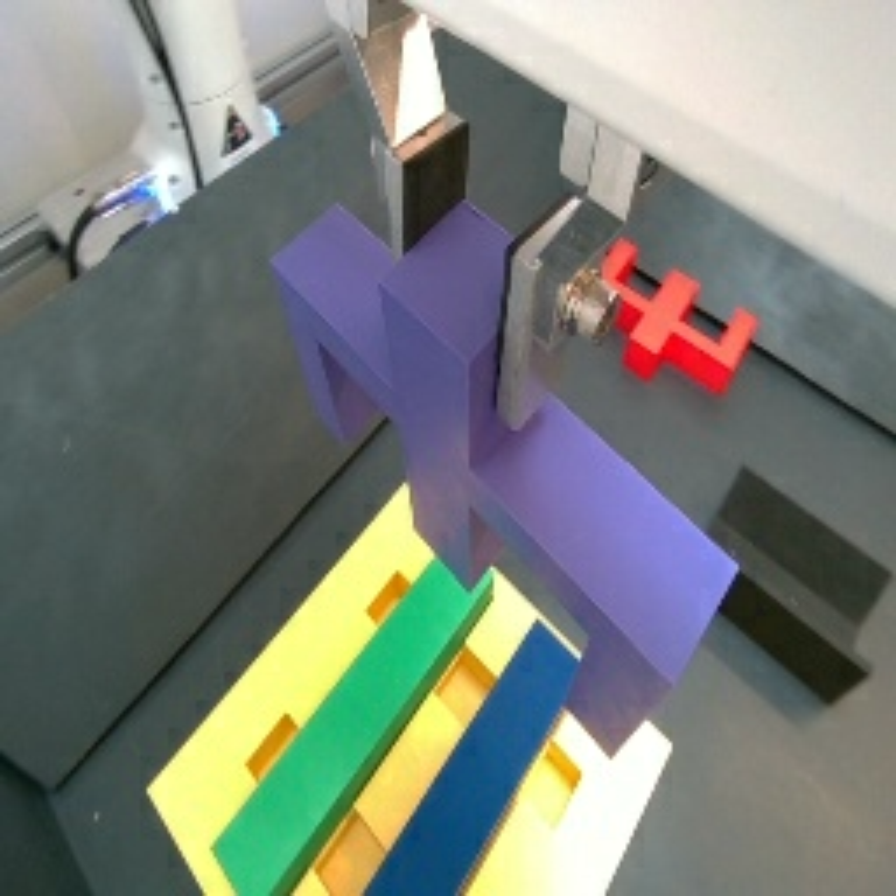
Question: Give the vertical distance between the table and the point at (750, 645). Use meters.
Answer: It's 0.000 m up.

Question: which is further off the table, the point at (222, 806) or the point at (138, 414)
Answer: The point at (138, 414) is higher.

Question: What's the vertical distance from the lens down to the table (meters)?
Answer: It's 0.409 m up.

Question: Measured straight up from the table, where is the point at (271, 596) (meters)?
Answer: Its height is 0.000 m.

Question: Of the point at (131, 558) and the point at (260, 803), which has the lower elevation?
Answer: The point at (131, 558) is lower.

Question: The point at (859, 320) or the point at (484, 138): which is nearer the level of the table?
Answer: It's the point at (859, 320).

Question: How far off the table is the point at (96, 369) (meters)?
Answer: Its height is 0.128 m.

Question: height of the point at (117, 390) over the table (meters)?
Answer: Its height is 0.116 m.

